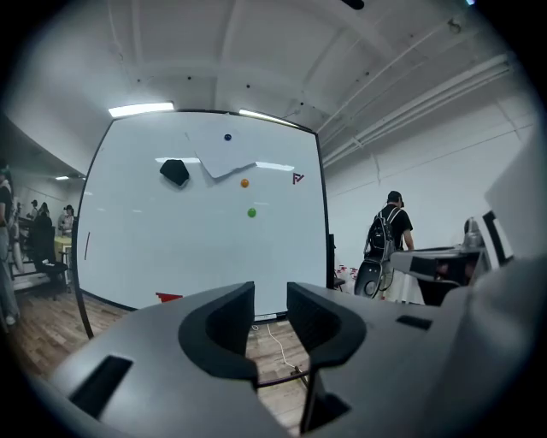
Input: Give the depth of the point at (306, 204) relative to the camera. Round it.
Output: 22 inches
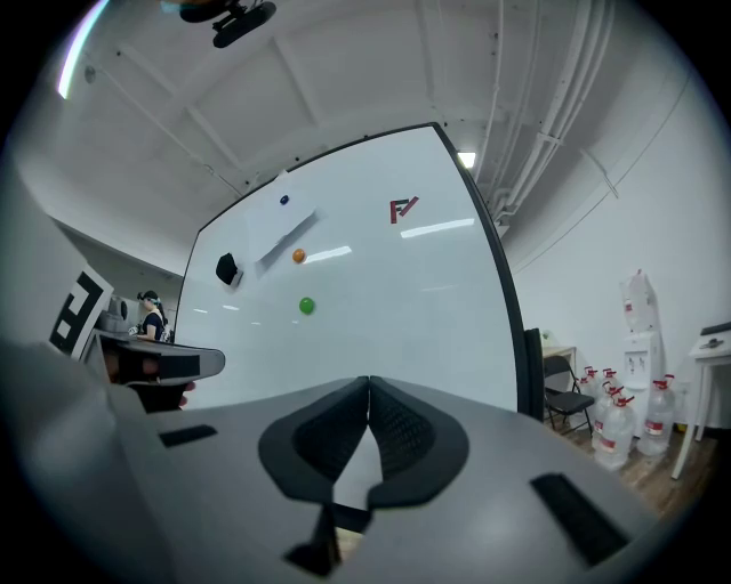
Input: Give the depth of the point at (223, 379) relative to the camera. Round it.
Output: 14 inches
